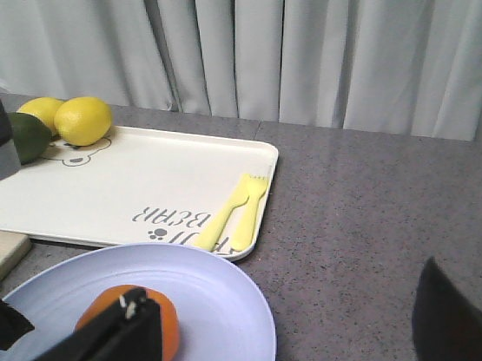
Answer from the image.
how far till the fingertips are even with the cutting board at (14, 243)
Around 27.9 cm forward.
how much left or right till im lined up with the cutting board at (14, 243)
Maybe 25.9 cm left.
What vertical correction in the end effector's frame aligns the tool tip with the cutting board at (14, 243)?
Move 11.8 cm down.
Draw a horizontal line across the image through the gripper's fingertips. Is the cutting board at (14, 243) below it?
No.
